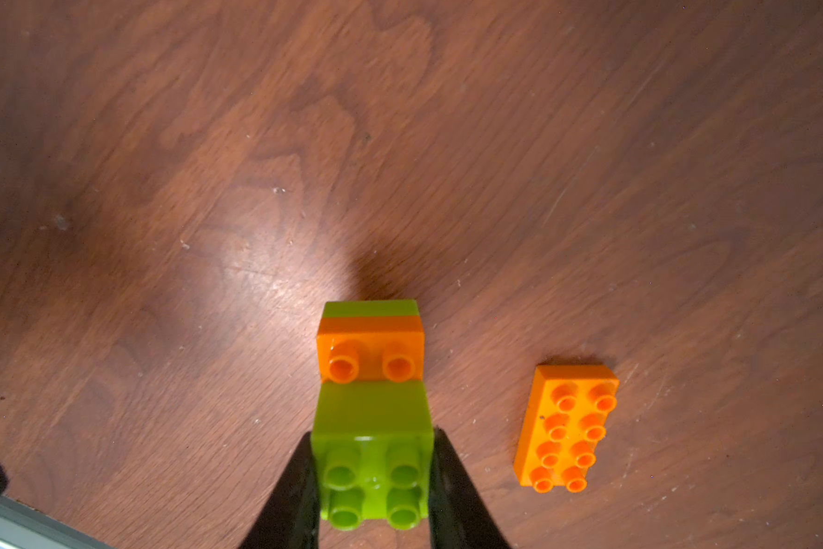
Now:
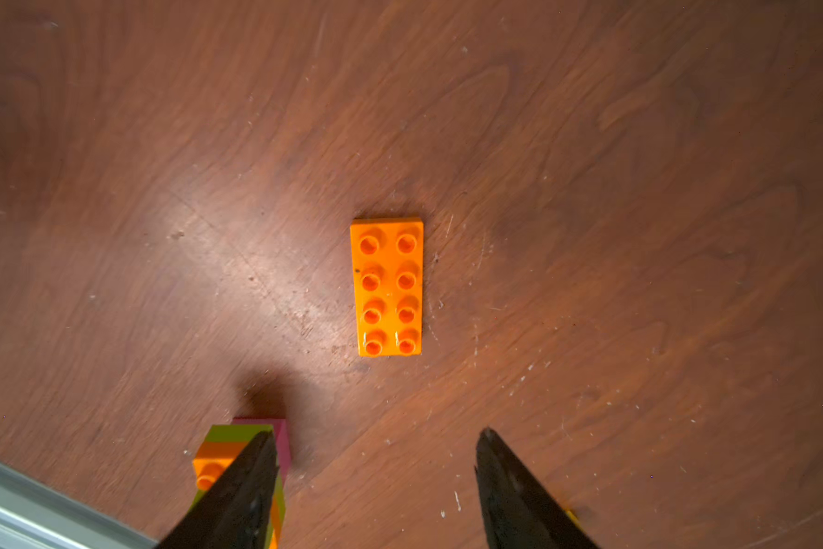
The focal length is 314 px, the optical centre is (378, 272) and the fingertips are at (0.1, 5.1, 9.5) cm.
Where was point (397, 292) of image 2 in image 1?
[583, 441]
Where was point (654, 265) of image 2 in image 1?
[822, 409]
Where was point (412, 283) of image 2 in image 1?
[599, 434]
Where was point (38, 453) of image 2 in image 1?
[164, 548]
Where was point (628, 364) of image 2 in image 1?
[770, 489]
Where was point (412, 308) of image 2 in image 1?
[592, 454]
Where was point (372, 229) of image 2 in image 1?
[567, 383]
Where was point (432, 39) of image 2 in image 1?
[663, 217]
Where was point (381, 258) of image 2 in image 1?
[575, 413]
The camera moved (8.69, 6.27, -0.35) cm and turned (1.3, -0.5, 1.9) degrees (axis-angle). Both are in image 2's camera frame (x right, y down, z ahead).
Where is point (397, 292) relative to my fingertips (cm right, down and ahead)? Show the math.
Match in image 1: (583, 441)
Lens distortion: small
With the camera's turn undone = (583, 441) rotated by (-1.3, 0.5, -1.9) degrees = (595, 444)
Shift in x = 595 - 397 = 198 px
Pixels from centre = 595 - 378 = 217 px
Depth = (focal length * move right - pixels from centre * move ahead) / shift = (314 * 8.69 - 217 * (-0.35)) / 198 = (2728.66 - (-75.95)) / 198 = 2804.61 / 198 = 14.2 cm
Right of the camera = (x - centre x) * depth / focal length = (397 - 378) * 14.2 / 314 = 0.9 cm
Down from the camera = (y - centre y) * depth / focal length = (292 - 272) * 14.2 / 314 = 0.9 cm
From the fingertips = (right, down, depth) - fingertips = (0.9, 0.9, 14.2) - (0.1, 5.1, 9.5) = (0.8, -4.2, 4.7) cm
Between the fingers? no
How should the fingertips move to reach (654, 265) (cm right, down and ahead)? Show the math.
Match in image 1: (822, 409)
Lens distortion: small
With the camera's turn undone = (822, 409) rotated by (-1.3, 0.5, -1.9) degrees = (839, 404)
Shift in x = 839 - 654 = 185 px
Pixels from centre = 839 - 378 = 461 px
Depth = (focal length * move right - pixels from centre * move ahead) / shift = (314 * 8.69 - 461 * (-0.35)) / 185 = (2728.66 - (-161.35)) / 185 = 2890.01 / 185 = 15.6 cm
Right of the camera = (x - centre x) * depth / focal length = (654 - 378) * 15.6 / 314 = 13.7 cm
Down from the camera = (y - centre y) * depth / focal length = (265 - 272) * 15.6 / 314 = -0.3 cm
From the fingertips = (right, down, depth) - fingertips = (13.7, -0.3, 15.6) - (0.1, 5.1, 9.5) = (13.6, -5.4, 6.1) cm
Between the fingers? no
